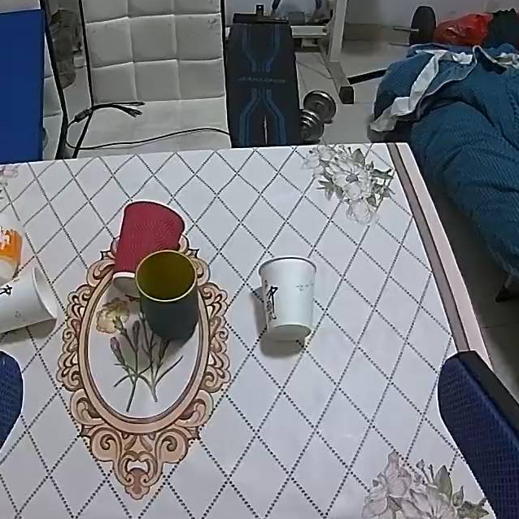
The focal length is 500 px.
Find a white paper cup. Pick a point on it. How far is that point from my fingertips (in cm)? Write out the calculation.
Where the fingertips would meet: at (232, 349), depth: about 12.9 cm
White paper cup: at (285, 276), depth: about 61.5 cm
Forward = object depth - fingertip depth = 61.5 - 12.9 = 48.6 cm
Right of the fingertips: about 6.8 cm
Down from the fingertips: about 4.5 cm
Distance = sqrt(forward^2 + right^2 + down^2) = sqrt(48.6^2 + 6.8^2 + 4.5^2) = 49.3 cm
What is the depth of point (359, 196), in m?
0.796
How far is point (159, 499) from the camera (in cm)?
48.6
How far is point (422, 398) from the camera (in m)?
0.564
